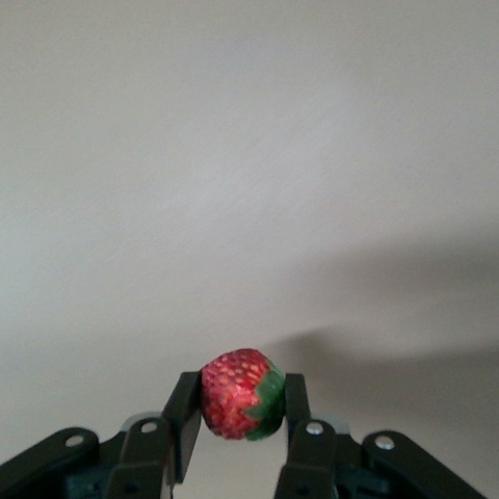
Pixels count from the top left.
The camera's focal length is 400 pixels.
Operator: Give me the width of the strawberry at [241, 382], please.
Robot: about 2.9 cm
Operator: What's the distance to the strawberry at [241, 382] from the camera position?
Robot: about 14.3 cm
